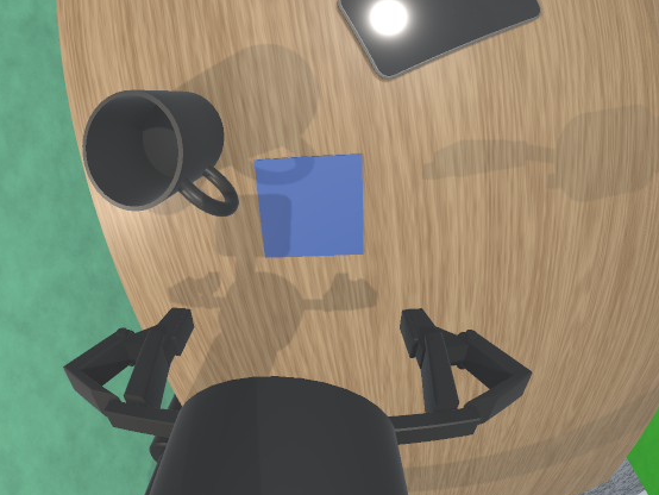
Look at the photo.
Q1. From the viewpoint of this shot, is the mug at (148,150) under 30 cm away?
A1. yes

Q2. Depth of the tile at (311,205) from the viewer? Round it.
A2. Somewhere near 27 cm.

Q3. Let me know the depth of the phone at (437,7). Round it.
A3. It's roughly 20 cm from the lens.

Q4. Distance from camera to point (658,395): does it exceed 90 cm?
A4. no

Q5. Give me the range from the camera to point (283,337). Round it.
A5. About 32 cm from the camera.

Q6. what is distance of point (100,434) to the camera
Round it.
A6. 53 cm, roughly.

